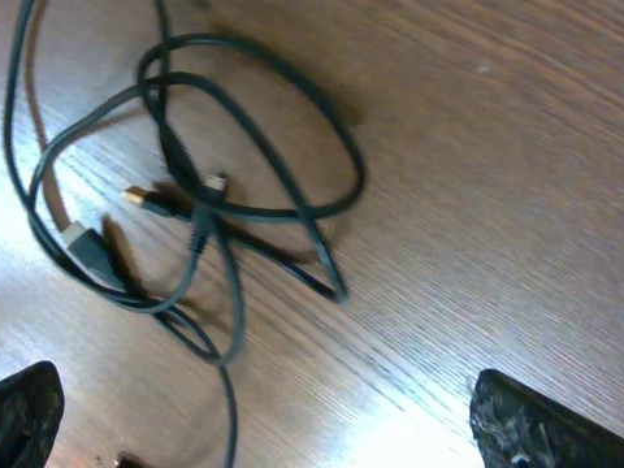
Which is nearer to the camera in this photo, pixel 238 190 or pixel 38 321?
pixel 238 190

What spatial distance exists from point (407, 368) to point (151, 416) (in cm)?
19.6

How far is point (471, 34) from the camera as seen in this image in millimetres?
191

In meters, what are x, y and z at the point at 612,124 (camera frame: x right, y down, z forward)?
(0.124, -0.045, 0.186)

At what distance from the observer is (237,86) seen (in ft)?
0.73

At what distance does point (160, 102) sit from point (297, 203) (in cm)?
9.8

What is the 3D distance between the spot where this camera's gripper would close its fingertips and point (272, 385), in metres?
0.18

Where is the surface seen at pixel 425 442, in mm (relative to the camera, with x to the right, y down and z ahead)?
(64, 119, 248)

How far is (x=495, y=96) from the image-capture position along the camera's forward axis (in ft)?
0.64

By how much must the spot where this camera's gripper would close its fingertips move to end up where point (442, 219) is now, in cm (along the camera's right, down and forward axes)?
(7.3, -4.2, 11.9)

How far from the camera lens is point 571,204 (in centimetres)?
19.8

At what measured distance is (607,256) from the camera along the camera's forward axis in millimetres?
199

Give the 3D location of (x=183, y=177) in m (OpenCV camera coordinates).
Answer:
(-0.071, -0.031, 0.227)

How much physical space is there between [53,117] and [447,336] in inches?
10.82

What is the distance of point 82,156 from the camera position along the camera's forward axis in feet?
0.86

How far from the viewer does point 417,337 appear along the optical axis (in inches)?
9.16

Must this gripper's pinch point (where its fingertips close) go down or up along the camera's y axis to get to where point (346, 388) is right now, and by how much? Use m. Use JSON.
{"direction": "down", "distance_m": 0.056}

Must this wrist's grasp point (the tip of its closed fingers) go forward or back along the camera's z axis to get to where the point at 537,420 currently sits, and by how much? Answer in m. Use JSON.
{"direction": "back", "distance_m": 0.017}

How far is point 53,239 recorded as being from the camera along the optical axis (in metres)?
0.29

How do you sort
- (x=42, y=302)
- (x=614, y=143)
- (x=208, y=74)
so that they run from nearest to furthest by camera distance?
(x=614, y=143) → (x=208, y=74) → (x=42, y=302)

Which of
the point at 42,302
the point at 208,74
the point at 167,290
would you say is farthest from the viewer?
the point at 42,302

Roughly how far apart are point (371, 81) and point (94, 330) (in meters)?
0.26

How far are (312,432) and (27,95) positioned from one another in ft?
0.95

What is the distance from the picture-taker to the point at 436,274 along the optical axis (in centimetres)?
22.2

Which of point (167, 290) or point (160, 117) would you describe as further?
point (167, 290)

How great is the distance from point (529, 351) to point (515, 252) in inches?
2.03

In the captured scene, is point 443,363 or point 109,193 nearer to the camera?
point 443,363
